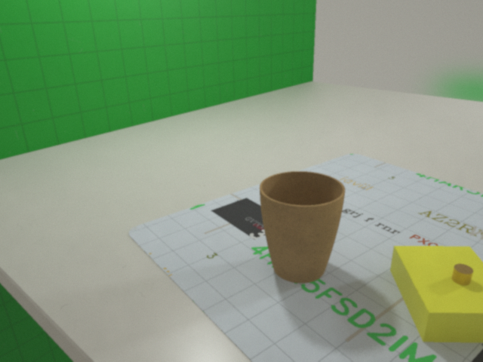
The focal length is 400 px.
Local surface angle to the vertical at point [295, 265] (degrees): 11
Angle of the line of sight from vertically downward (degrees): 66
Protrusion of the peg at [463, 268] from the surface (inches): 0.5
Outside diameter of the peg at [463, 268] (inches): 0.6
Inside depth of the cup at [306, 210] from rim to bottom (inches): 3.5
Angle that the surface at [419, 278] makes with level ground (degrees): 0
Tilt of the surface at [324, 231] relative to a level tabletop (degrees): 83
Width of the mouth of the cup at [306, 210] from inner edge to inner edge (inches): 3.1
